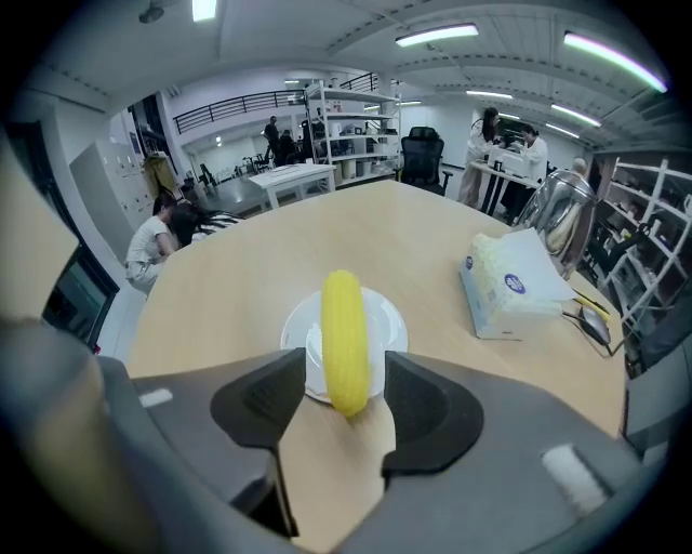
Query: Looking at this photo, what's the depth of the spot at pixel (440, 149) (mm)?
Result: Close to 1491 millimetres.
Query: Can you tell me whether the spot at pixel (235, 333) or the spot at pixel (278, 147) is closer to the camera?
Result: The closer one is the spot at pixel (235, 333).
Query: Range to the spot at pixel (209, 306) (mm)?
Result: That's 242 millimetres.
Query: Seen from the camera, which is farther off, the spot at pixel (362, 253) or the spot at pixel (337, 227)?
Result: Probably the spot at pixel (337, 227).
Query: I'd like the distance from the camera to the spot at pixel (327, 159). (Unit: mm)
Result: It's roughly 2625 millimetres from the lens.
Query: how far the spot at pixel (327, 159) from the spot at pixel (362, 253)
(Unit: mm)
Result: ~3068 millimetres
